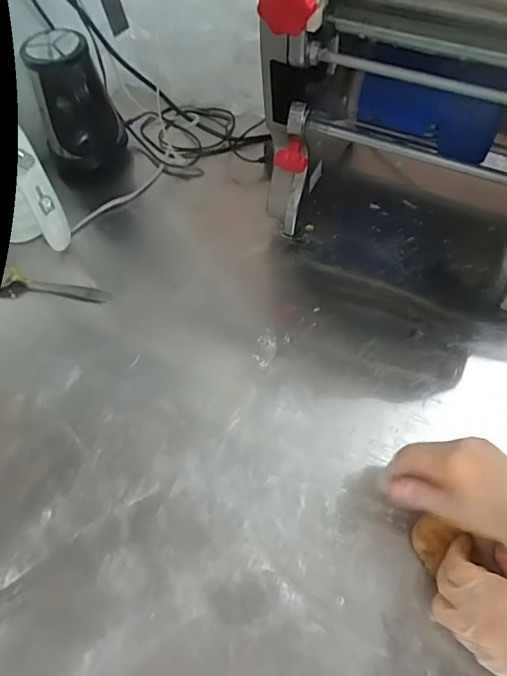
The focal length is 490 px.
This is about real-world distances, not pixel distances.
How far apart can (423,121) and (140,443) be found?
48.1 centimetres

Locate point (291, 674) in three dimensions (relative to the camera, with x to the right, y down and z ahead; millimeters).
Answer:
(31, 276, 405)

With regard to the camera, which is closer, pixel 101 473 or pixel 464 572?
pixel 464 572

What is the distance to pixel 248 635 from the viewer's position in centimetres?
41.8

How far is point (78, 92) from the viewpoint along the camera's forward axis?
0.615 metres

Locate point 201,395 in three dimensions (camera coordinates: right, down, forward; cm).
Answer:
(-5.7, 6.3, 53.9)

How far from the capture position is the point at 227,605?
0.428 meters

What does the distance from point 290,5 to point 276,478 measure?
0.403 meters

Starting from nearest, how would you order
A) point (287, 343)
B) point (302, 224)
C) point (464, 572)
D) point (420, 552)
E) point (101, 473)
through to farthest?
1. point (464, 572)
2. point (420, 552)
3. point (101, 473)
4. point (287, 343)
5. point (302, 224)

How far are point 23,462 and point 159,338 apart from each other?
468 mm

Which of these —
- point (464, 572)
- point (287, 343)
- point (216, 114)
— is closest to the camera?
point (464, 572)

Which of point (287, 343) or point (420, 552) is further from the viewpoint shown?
point (287, 343)

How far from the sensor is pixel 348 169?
77.1cm

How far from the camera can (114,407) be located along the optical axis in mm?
527

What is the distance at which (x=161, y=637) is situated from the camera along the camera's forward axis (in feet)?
1.361

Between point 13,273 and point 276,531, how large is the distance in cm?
46.7

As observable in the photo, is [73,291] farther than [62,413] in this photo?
Yes

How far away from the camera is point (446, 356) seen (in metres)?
0.554

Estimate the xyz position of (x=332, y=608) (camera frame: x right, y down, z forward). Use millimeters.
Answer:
(68, 233, 425)

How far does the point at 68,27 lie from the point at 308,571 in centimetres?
68.9

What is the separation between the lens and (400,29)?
418 mm

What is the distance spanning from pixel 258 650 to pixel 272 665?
16 millimetres

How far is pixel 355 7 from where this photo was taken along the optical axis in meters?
0.416
